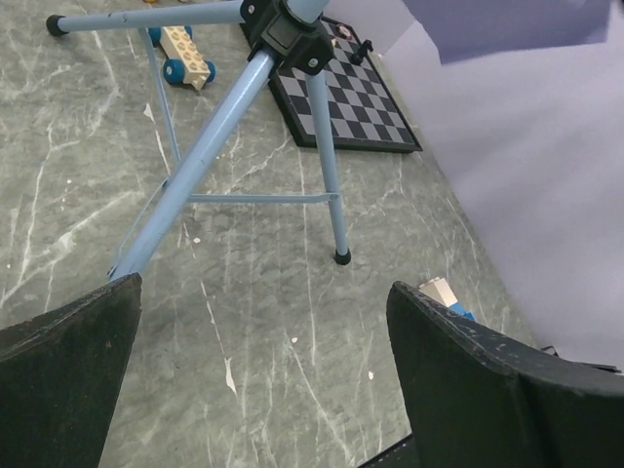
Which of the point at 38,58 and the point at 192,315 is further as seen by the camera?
the point at 38,58

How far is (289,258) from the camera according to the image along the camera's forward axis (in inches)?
19.10

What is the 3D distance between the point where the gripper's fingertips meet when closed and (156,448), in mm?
235

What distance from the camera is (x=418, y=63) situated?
93.8 centimetres

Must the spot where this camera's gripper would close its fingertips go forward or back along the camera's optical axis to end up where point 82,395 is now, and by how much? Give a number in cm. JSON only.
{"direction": "back", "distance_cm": 4.7}

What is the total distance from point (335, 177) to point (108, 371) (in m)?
0.29

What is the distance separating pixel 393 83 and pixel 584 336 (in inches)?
24.15

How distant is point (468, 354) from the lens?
87 millimetres

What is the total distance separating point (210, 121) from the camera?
237 millimetres

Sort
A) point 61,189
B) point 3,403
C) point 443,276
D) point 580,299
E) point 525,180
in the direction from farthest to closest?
point 525,180, point 580,299, point 443,276, point 61,189, point 3,403

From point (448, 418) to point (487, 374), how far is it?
2.4 centimetres

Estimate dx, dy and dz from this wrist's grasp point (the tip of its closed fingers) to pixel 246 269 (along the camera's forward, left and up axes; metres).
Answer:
(0.292, 0.052, -0.019)

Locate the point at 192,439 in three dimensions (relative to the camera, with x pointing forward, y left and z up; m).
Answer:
(0.324, 0.095, -0.163)

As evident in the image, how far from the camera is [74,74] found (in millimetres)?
420

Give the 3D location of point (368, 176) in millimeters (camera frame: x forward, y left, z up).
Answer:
(678, -88, 90)

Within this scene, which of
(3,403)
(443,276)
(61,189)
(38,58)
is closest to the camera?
(3,403)

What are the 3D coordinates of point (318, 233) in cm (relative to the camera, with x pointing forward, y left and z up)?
(53.9, -0.7, 0.1)

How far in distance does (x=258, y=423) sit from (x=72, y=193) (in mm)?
262

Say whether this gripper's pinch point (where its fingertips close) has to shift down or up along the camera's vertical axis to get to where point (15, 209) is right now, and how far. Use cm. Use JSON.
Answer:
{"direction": "up", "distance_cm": 3.9}

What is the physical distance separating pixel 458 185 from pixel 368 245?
1.260 feet

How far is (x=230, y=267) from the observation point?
0.43 meters

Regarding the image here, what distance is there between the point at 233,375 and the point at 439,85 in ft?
2.52

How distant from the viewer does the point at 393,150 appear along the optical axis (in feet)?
2.48

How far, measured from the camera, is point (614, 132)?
2.283ft

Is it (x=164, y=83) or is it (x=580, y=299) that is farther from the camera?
(x=580, y=299)

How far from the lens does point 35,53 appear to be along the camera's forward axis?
403 mm

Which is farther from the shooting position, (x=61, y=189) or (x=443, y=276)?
(x=443, y=276)
